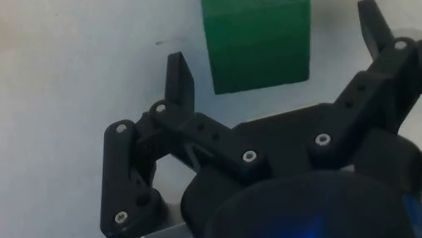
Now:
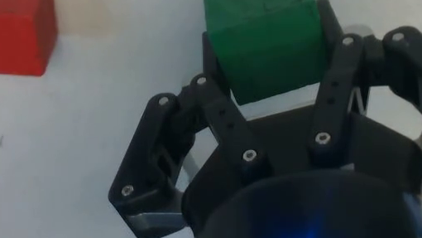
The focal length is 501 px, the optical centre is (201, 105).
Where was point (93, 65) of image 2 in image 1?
out of view
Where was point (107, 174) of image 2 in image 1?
[46, 212]
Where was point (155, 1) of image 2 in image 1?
[57, 3]
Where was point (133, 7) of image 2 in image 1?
[30, 14]
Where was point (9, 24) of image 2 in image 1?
out of view
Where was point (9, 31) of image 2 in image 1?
out of view
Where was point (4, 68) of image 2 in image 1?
out of view
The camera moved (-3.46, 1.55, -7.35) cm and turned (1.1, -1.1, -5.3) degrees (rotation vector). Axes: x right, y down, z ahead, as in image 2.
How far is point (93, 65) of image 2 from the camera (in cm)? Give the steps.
Same point in image 1: out of view, so can't triangulate
Estimated depth ≈ 38.3 cm
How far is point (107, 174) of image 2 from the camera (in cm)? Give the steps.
Same point in image 1: (46, 212)
Lens distortion: small
With the camera's turn undone = (46, 212) rotated by (-1.1, 1.1, 5.3) degrees = (46, 207)
Disparity in x = 46 - 107 = -61 px
Pixels from centre = 46 - 201 = -155 px
Depth = (focal length × move right - pixels from centre × move ahead) / disparity = (501 × (-3.46) - (-155) × (-7.35)) / (-61) = (-1733.46 - 1139.25) / (-61) = -2872.71 / (-61) = 47.1 cm
